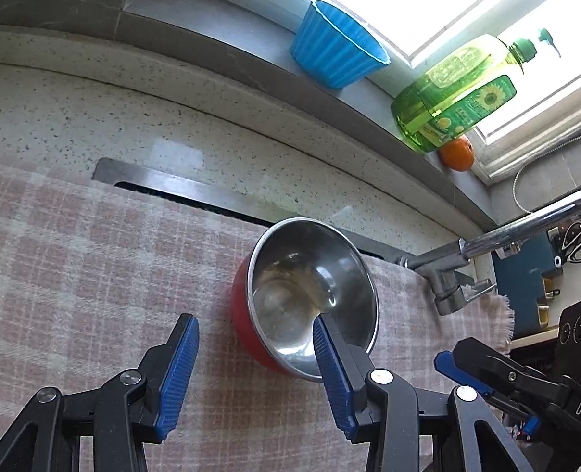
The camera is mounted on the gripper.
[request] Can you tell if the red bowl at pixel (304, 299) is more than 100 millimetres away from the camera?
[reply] yes
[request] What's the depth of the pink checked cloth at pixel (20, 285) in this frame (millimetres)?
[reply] 124
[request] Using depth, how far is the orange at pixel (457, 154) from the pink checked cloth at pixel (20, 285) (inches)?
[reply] 22
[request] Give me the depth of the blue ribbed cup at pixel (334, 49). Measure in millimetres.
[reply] 257
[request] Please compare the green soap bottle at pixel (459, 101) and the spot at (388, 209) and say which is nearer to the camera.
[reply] green soap bottle at pixel (459, 101)
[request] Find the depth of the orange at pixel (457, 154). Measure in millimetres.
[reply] 427
